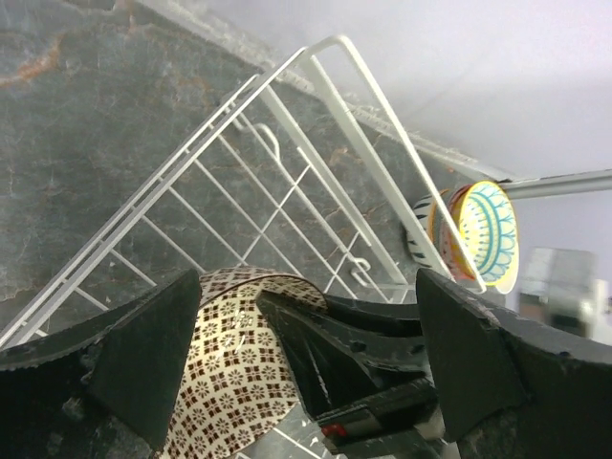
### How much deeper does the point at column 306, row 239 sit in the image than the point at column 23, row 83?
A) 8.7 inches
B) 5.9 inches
B) 5.9 inches

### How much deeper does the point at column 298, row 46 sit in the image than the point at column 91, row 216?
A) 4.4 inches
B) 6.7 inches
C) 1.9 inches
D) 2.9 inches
D) 2.9 inches

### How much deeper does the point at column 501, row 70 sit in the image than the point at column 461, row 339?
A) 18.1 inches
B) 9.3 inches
B) 9.3 inches

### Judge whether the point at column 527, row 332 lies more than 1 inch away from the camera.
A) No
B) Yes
B) Yes

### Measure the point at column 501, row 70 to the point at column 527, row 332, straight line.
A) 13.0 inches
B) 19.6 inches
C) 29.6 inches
A) 13.0 inches

